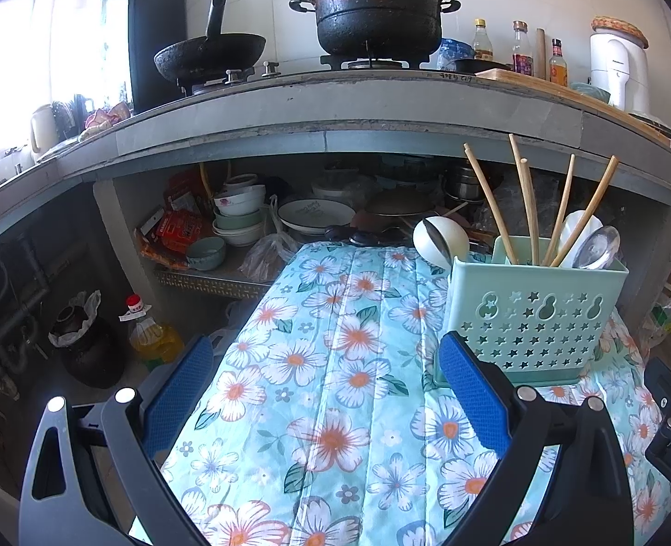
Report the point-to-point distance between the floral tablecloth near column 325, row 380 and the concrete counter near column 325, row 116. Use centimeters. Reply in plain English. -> The direct distance between the floral tablecloth near column 325, row 380 and the concrete counter near column 325, row 116 works out to 30.8 cm.
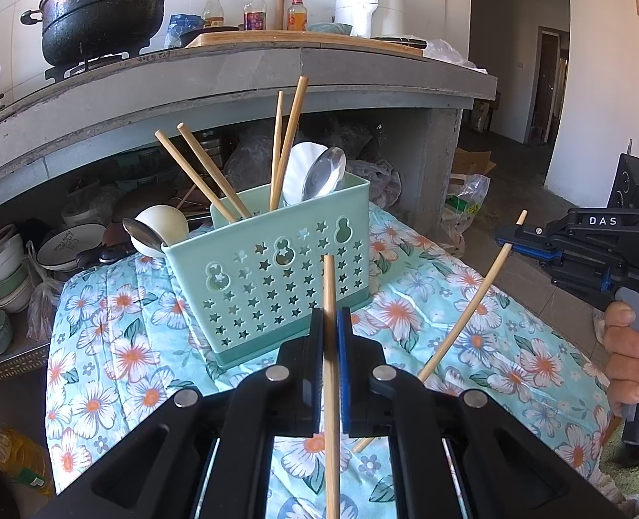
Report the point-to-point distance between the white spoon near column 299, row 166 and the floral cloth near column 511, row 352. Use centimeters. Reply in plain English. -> The direct distance between the white spoon near column 299, row 166 and the floral cloth near column 511, row 352 works out to 30.5 cm.
